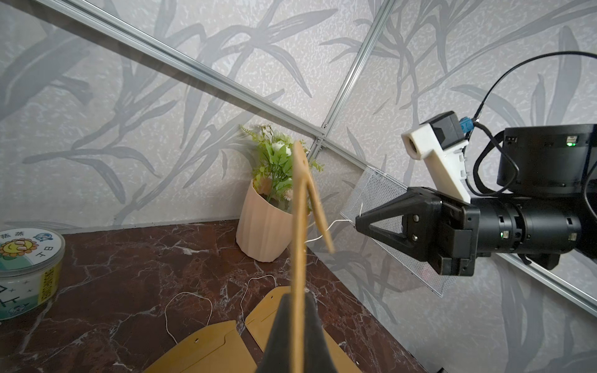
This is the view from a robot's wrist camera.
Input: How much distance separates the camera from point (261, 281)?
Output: 56.5 cm
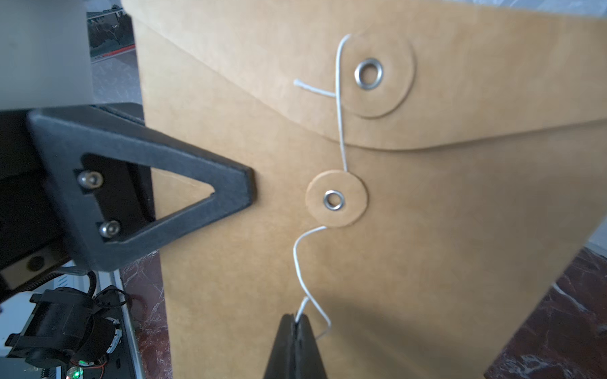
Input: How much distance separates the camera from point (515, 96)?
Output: 6.8 cm
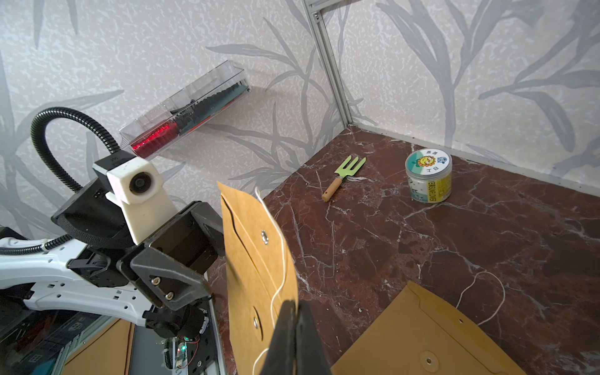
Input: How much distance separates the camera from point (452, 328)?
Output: 32.5 cm
